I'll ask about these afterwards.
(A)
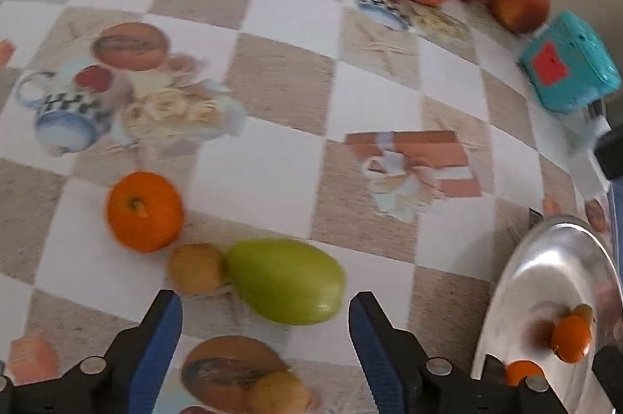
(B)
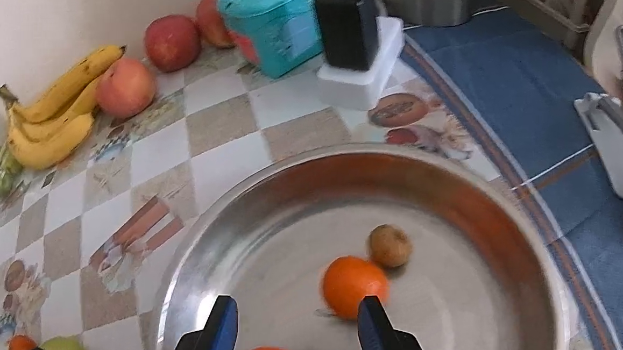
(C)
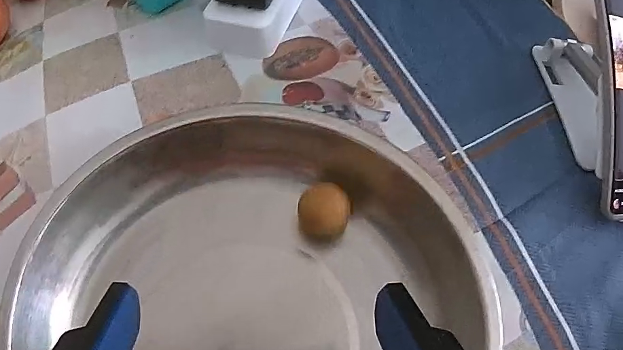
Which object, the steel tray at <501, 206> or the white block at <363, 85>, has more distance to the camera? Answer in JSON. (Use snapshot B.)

{"value": "white block"}

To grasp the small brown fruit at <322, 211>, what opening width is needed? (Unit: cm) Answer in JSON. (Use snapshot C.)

{"value_cm": 2.7}

